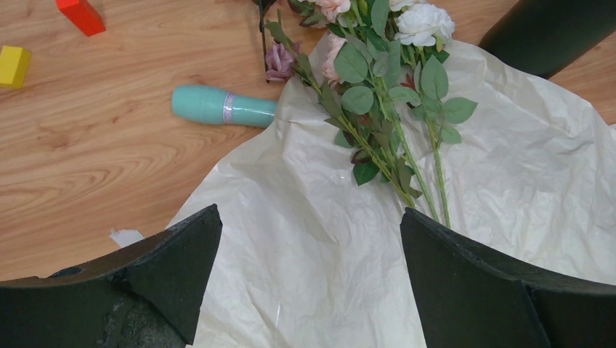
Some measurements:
Does the teal tube come before or after the image centre in a right-to-left scan?
after
For the longest reach from an image edge to the teal tube, should the arm enter from the left or right edge?
right
